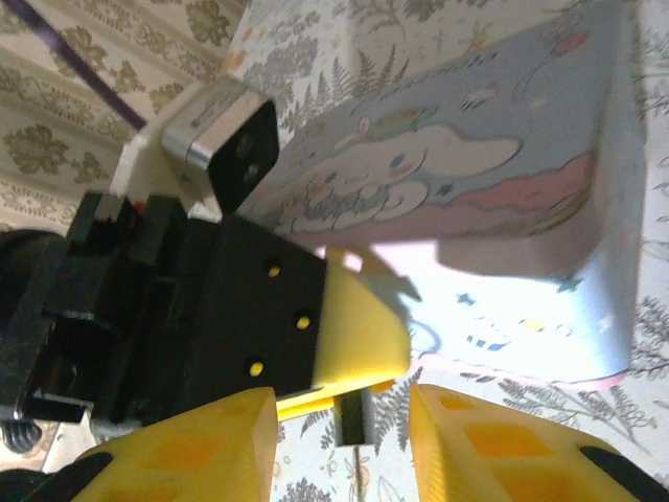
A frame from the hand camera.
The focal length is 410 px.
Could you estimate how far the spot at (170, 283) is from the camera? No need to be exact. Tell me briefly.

That's 0.11 meters.

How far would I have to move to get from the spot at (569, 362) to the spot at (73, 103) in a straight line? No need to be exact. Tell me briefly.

That's roughly 0.66 meters.

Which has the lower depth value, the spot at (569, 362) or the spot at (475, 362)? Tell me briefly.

The spot at (569, 362), it seems.

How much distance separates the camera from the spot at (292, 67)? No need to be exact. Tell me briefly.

Depth: 0.44 meters.

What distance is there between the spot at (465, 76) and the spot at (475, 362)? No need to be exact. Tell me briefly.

Roughly 0.11 meters.

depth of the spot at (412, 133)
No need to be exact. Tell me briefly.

0.16 meters, roughly.

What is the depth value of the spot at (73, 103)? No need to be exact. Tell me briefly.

I'd say 0.56 meters.

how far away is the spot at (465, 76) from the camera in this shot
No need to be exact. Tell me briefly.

Approximately 0.17 meters.

